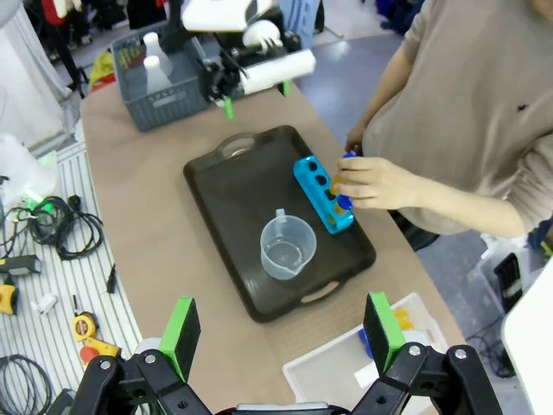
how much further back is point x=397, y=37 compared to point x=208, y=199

1.82 m.

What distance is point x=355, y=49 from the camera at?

2.32 m.

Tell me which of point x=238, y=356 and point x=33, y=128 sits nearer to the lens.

Point x=238, y=356.

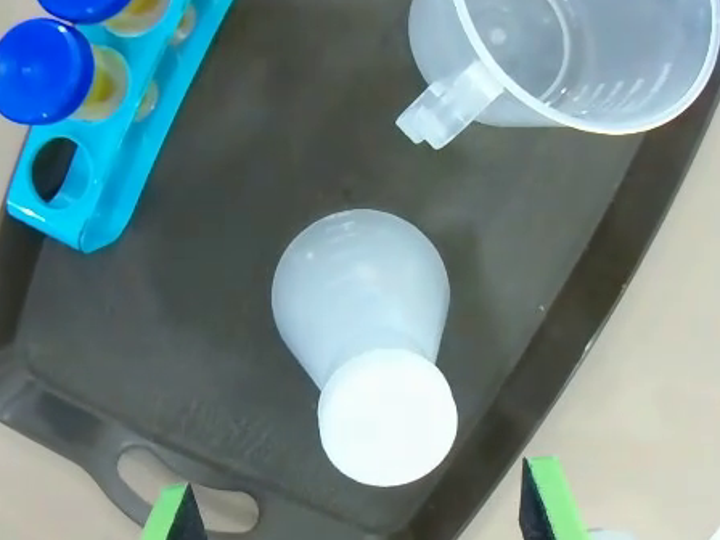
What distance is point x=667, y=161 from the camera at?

0.26 m.

